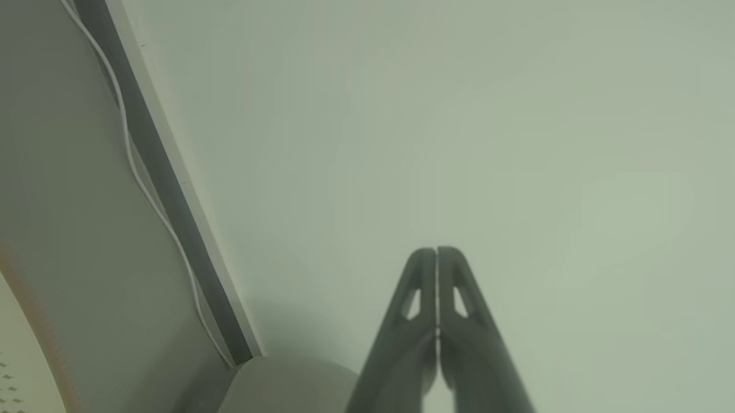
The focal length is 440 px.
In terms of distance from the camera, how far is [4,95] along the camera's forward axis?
1.855ft

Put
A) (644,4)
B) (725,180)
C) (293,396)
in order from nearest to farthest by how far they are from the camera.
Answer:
1. (644,4)
2. (725,180)
3. (293,396)

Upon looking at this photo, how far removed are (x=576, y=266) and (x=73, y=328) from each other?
74.7 cm

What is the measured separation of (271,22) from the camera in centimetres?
63.2

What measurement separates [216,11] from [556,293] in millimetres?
689

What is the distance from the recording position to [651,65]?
53.5cm

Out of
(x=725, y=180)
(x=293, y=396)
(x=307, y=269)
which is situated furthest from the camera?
(x=307, y=269)

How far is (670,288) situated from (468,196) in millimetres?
397

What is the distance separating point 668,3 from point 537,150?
248mm

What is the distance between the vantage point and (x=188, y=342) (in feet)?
2.79

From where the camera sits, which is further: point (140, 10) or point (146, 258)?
point (146, 258)

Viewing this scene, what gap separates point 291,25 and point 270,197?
0.28m

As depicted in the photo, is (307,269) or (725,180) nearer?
(725,180)

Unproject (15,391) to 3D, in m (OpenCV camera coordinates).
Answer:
(-0.317, 0.168, 0.430)

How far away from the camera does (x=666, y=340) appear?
0.74 metres

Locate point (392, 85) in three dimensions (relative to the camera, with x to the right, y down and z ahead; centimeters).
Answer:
(3.8, -17.2, 63.5)

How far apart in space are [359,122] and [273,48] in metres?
0.15

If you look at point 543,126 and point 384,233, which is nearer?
point 543,126

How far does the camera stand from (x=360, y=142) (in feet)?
2.26

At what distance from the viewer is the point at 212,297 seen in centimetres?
90.6

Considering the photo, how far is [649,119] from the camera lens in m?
0.57

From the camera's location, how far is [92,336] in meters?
0.66

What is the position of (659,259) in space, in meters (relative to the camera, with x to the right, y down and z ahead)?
(0.486, 0.088, 0.661)
